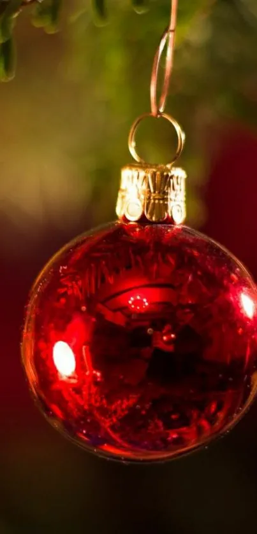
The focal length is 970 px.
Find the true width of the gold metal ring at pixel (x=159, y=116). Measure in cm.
1.4 cm
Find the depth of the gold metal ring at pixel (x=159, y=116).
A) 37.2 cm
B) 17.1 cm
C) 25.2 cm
C
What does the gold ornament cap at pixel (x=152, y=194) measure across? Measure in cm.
1.6 cm
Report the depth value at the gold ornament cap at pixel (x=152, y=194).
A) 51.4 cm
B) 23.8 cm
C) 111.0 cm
B
